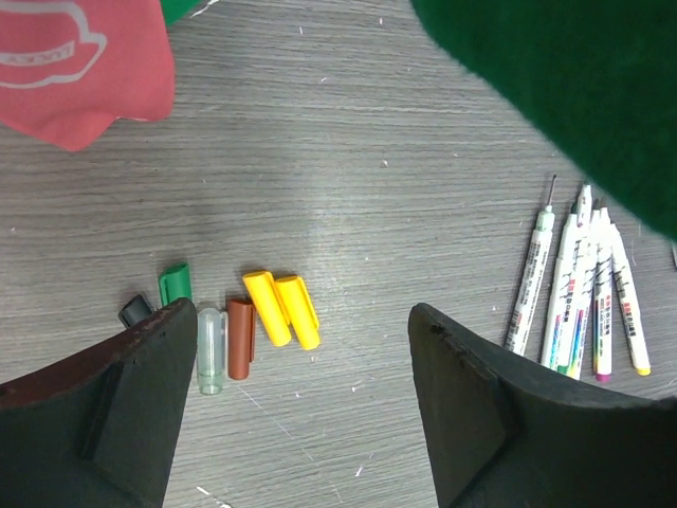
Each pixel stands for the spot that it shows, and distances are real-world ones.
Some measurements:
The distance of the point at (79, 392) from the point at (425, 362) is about 8.7 cm.
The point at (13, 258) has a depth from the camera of 18.9 cm.
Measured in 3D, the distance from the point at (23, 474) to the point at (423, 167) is 23.2 cm.
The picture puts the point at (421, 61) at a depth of 24.4 cm.
